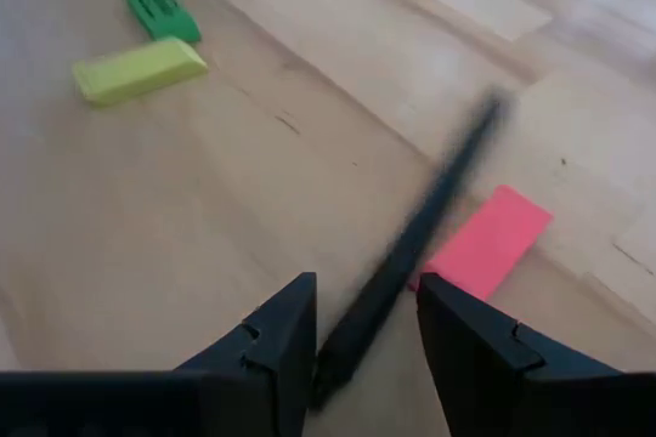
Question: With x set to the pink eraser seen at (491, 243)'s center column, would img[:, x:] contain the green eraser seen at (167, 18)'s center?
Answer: No.

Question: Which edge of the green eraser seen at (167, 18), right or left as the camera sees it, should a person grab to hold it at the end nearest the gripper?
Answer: Right.

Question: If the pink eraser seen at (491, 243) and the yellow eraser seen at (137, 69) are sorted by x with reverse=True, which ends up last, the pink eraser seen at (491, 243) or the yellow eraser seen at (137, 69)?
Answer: The yellow eraser.

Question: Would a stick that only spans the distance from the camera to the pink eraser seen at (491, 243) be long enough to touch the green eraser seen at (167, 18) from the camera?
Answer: No.

